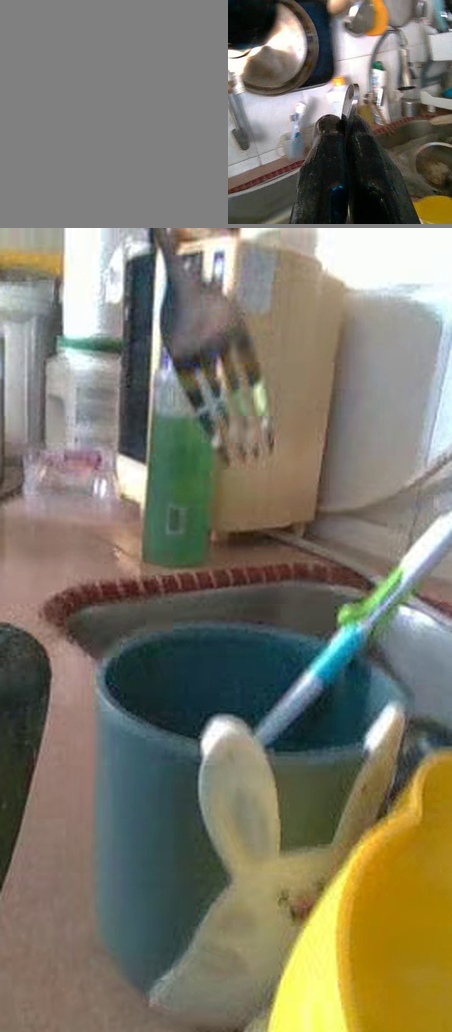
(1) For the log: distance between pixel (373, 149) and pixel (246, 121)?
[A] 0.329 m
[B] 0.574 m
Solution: [B] 0.574 m
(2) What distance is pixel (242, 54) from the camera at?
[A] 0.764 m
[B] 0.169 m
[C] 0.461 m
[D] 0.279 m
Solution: [C] 0.461 m
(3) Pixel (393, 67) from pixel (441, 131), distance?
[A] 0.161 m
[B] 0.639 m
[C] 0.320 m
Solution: [C] 0.320 m
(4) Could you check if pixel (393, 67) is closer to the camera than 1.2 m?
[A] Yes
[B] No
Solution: [A] Yes
